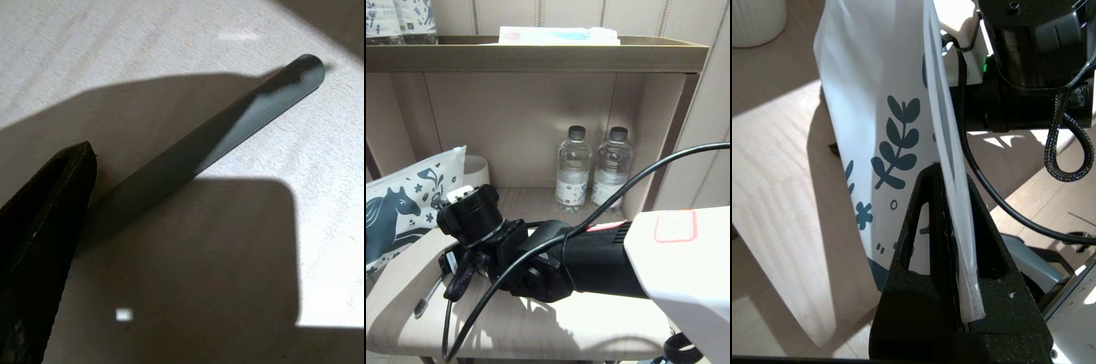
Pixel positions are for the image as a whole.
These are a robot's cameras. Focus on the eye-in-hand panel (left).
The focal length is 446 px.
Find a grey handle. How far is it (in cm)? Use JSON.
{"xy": [211, 131], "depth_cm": 13.5}
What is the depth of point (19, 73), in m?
0.139
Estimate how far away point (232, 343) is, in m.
0.128
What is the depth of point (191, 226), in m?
0.135
